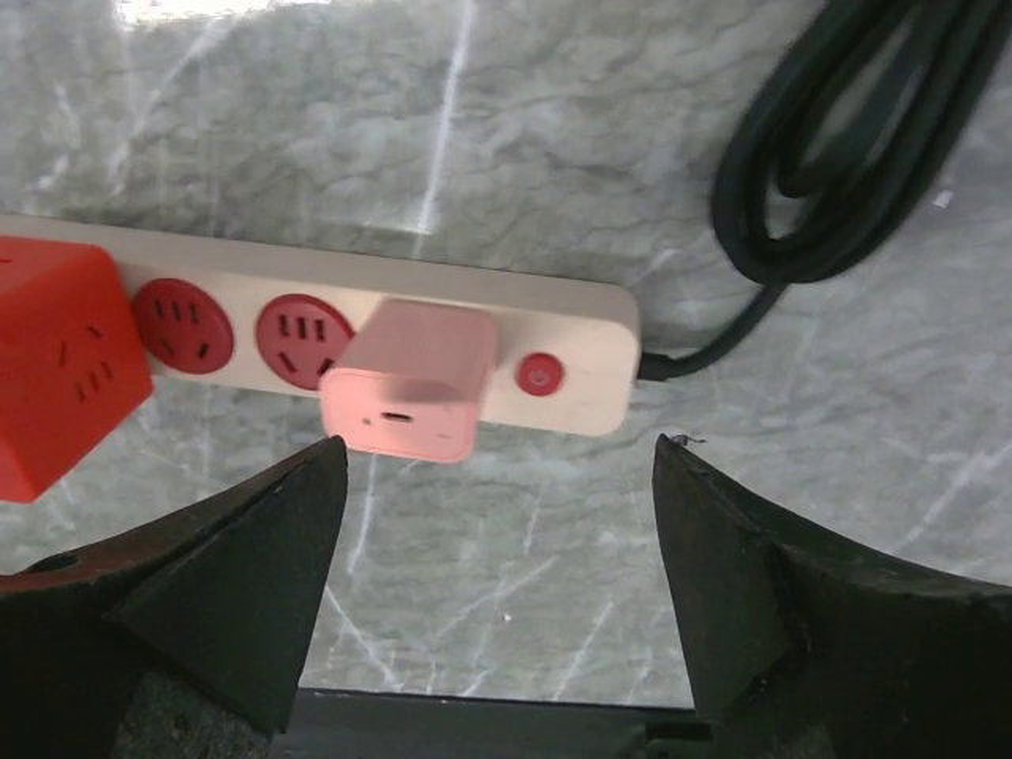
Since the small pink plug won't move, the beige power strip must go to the left in the image to meet it.
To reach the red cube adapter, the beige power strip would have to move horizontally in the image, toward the left.
